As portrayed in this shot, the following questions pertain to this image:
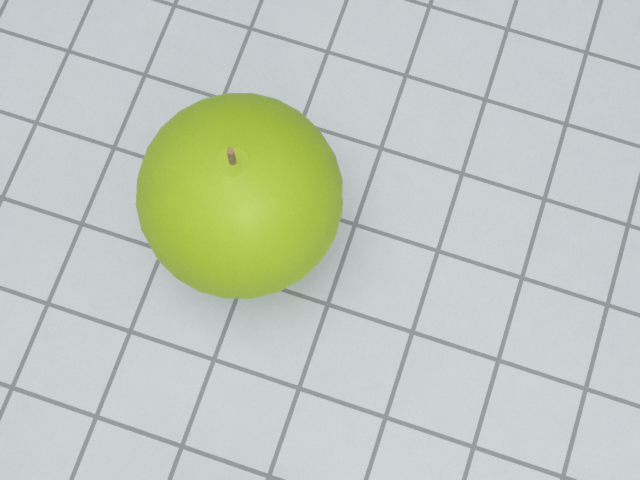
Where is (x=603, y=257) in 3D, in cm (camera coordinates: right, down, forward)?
(11.4, 0.7, 40.4)

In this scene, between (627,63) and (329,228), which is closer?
(329,228)

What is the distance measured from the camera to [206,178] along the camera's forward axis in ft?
1.114

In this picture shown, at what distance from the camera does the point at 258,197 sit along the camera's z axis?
0.339 meters

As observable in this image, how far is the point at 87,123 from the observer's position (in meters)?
0.421

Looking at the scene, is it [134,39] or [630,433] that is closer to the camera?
[630,433]

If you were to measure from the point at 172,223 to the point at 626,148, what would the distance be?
195 mm

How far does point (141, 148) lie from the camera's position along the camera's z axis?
41.7 centimetres

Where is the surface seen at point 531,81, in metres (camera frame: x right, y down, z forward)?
(0.090, -0.067, 0.426)

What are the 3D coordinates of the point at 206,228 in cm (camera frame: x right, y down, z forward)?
(-3.8, -0.4, 34.0)

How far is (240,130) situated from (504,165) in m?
0.125

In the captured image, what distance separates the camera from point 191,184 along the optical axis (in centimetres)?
34.0

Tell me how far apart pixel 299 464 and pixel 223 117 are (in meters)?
0.134

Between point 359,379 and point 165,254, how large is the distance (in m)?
0.092

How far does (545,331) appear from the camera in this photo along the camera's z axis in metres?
0.395

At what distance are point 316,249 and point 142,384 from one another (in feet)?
0.298

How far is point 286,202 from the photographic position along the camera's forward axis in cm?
34.2

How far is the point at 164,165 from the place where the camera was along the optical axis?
347 millimetres

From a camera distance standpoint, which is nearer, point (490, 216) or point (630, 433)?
point (630, 433)

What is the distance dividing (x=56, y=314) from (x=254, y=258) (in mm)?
100

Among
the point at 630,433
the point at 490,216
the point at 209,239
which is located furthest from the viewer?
the point at 490,216

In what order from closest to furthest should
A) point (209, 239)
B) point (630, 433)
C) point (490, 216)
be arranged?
point (209, 239) < point (630, 433) < point (490, 216)

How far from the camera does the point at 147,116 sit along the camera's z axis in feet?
1.383
